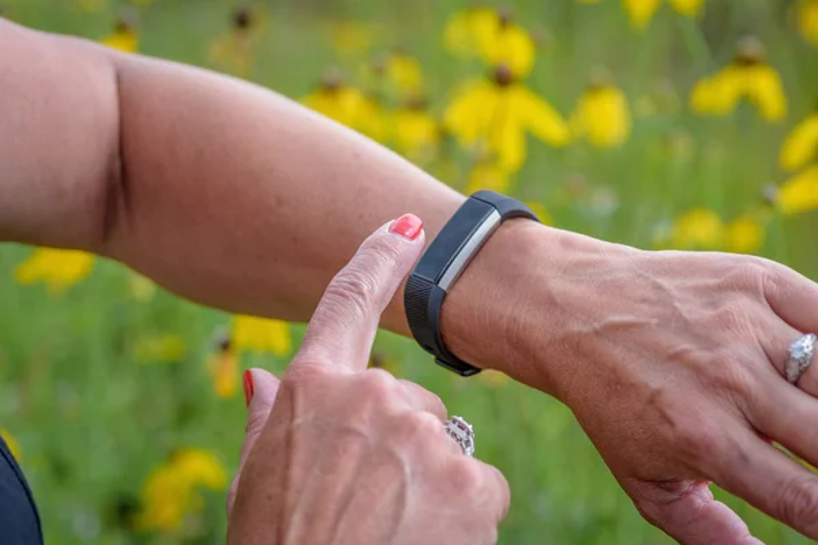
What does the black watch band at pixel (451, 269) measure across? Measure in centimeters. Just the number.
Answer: 1.7
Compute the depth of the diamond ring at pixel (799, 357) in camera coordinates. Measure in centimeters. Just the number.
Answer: 63.2
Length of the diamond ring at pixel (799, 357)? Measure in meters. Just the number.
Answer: 0.019
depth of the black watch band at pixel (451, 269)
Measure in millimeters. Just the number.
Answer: 715
